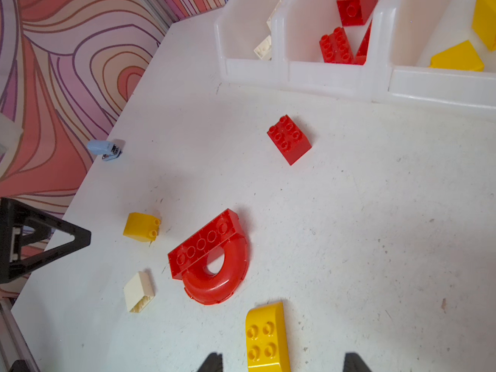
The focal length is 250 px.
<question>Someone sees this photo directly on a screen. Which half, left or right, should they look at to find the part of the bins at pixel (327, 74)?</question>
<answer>right</answer>
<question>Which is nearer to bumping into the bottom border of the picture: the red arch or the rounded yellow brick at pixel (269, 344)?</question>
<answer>the rounded yellow brick</answer>
